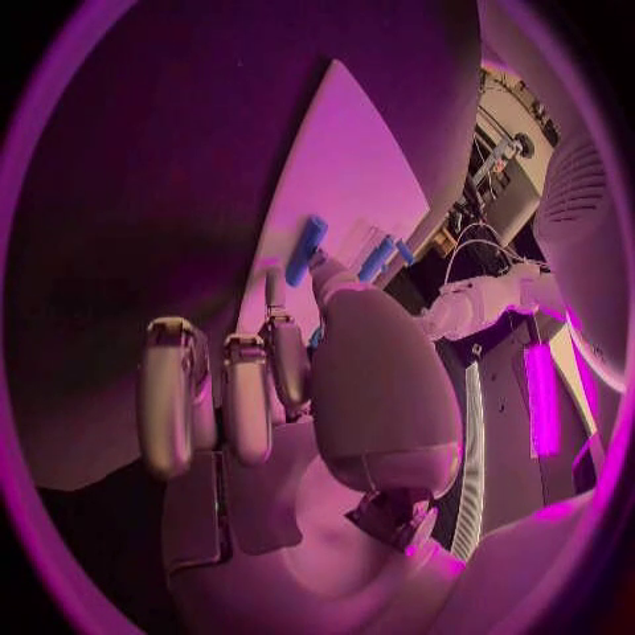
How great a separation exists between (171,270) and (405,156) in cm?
20.2

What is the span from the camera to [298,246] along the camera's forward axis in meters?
0.126

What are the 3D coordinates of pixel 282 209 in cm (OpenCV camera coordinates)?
(-1.8, -5.2, 9.9)

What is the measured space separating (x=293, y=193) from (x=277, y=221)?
0.056 feet

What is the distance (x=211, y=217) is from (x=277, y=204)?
1.47 inches

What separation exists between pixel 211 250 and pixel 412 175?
21.2 cm

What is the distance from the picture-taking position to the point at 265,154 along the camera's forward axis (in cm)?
7.1

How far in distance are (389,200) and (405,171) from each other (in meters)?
0.032

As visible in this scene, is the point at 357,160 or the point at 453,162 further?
the point at 453,162

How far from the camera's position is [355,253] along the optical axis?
0.201 meters

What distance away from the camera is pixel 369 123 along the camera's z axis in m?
0.084

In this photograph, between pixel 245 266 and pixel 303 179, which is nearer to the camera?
pixel 303 179

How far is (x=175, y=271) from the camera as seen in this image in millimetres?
81

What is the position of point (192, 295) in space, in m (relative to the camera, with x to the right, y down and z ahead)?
(-0.079, -0.011, 0.100)

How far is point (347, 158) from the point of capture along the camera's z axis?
9.8cm

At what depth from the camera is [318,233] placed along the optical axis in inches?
4.45

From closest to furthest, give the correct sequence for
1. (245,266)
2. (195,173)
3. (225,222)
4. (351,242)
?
(195,173)
(225,222)
(245,266)
(351,242)

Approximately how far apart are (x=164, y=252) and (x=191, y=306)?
0.043 meters

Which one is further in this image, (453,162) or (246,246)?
(453,162)

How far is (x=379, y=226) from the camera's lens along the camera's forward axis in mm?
207

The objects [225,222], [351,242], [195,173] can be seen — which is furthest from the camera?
[351,242]

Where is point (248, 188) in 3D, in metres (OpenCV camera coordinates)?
(-0.033, -0.053, 0.078)

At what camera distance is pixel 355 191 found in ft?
0.422
